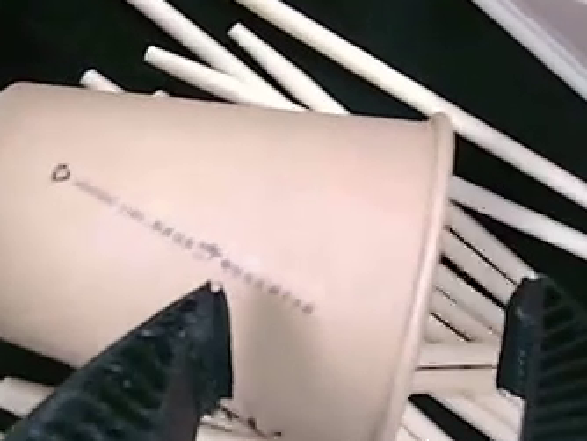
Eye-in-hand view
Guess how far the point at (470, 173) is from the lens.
about 20.7 cm

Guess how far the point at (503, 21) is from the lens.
about 20.4 cm

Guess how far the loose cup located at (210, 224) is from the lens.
about 14.5 cm

